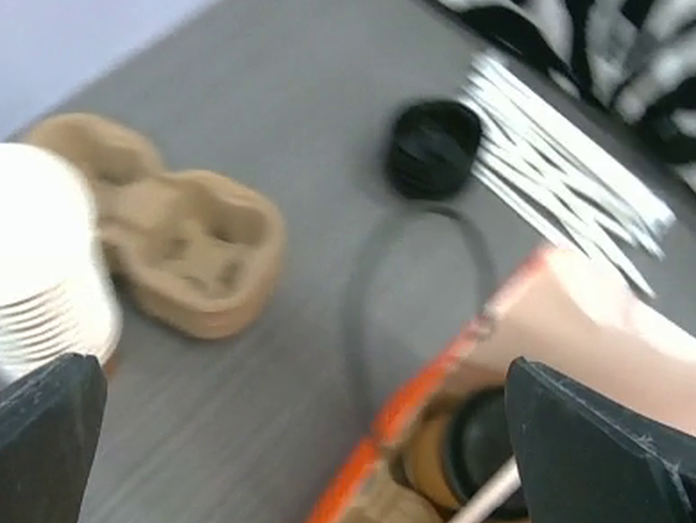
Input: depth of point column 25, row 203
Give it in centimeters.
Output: 35 cm
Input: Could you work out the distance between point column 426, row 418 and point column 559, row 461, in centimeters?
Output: 38 cm
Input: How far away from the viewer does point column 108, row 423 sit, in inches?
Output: 21 in
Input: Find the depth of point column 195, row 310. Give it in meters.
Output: 0.50 m
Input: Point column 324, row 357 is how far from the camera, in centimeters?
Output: 59 cm
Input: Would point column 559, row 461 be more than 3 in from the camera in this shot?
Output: yes
